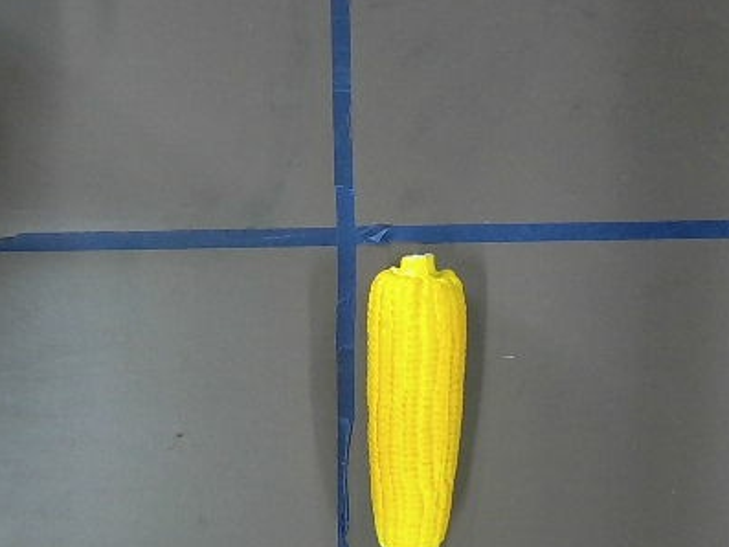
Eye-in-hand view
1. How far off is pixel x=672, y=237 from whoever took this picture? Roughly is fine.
The depth of pixel x=672, y=237 is 0.47 m.
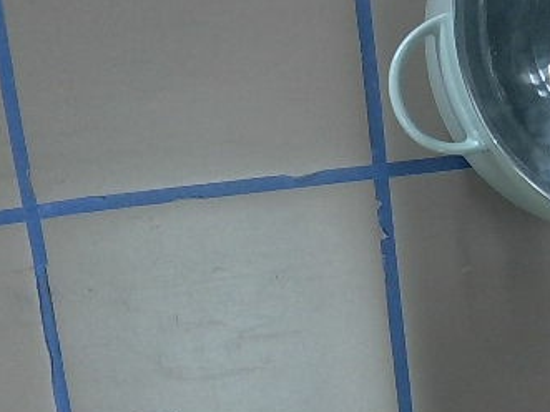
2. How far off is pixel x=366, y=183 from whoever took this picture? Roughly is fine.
The depth of pixel x=366, y=183 is 0.52 m.
